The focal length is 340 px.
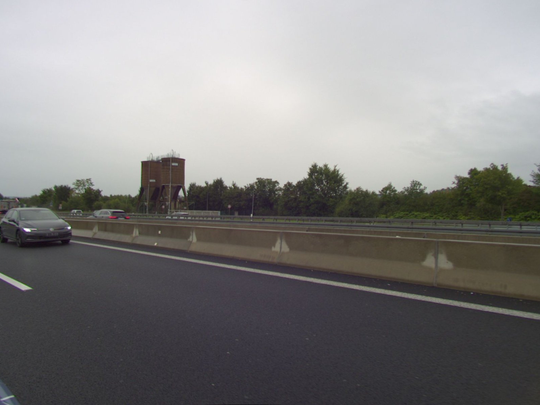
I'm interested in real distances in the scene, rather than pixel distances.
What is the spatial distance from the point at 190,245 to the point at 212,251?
1157 mm

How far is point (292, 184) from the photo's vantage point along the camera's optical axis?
253 feet

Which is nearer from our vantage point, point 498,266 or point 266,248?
point 498,266

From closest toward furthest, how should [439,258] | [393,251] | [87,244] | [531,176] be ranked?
1. [439,258]
2. [393,251]
3. [87,244]
4. [531,176]

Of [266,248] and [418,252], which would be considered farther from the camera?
[266,248]

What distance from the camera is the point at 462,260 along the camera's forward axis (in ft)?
20.1

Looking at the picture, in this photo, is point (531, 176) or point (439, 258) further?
point (531, 176)

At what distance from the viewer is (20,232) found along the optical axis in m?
12.7

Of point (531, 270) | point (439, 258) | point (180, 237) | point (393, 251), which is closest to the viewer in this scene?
point (531, 270)

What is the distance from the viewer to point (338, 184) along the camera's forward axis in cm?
6903

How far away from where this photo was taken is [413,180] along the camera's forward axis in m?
79.2

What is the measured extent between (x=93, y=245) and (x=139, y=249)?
296 cm

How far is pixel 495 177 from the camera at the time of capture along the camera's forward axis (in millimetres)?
43652

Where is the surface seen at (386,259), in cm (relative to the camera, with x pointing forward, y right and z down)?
(688, 230, 110)

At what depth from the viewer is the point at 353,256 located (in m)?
7.28

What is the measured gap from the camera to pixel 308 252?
26.3ft

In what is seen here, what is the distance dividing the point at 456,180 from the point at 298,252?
73056 millimetres

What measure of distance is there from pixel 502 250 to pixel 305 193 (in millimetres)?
65819

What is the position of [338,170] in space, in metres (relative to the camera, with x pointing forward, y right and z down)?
(70.10, 13.90, -6.44)

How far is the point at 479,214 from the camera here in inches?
2532

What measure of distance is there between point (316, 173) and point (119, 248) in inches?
2463

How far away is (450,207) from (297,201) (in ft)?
97.7

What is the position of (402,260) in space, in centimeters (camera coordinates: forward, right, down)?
(668, 255, 109)
